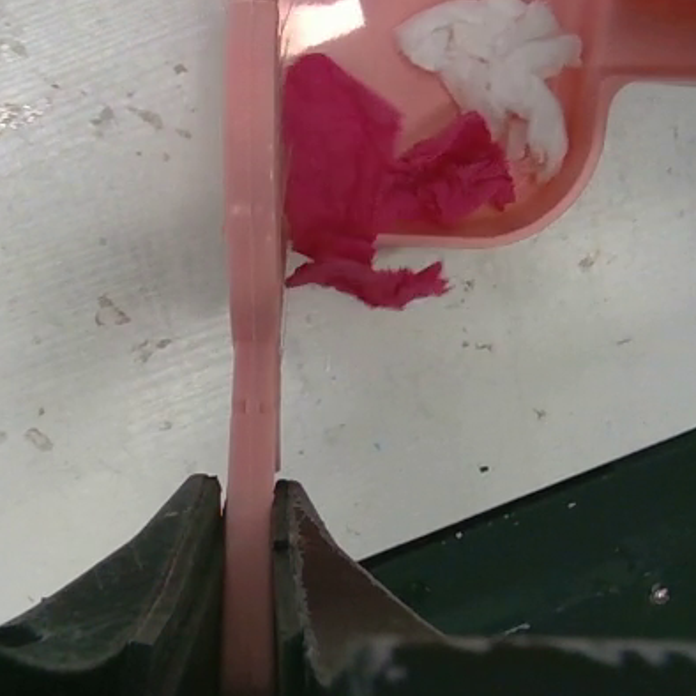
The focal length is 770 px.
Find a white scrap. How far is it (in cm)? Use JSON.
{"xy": [490, 43], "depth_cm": 25.6}
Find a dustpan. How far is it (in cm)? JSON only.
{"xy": [650, 32], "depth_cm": 24.1}
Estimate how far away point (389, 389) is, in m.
0.33
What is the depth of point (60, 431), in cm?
31.3
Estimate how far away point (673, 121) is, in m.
0.32
